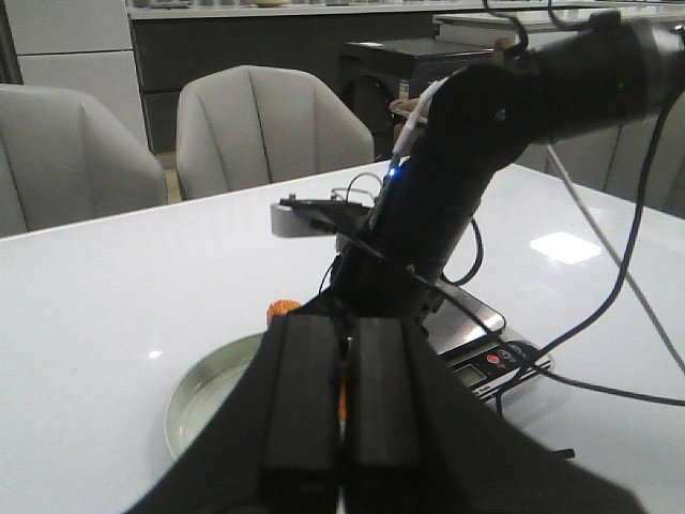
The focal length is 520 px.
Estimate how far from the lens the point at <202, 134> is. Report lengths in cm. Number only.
116.8

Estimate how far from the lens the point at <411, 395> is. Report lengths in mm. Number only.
92

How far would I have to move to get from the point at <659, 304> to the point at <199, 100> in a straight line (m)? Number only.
0.982

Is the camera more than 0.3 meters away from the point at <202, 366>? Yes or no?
yes

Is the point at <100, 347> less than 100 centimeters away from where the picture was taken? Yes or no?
yes

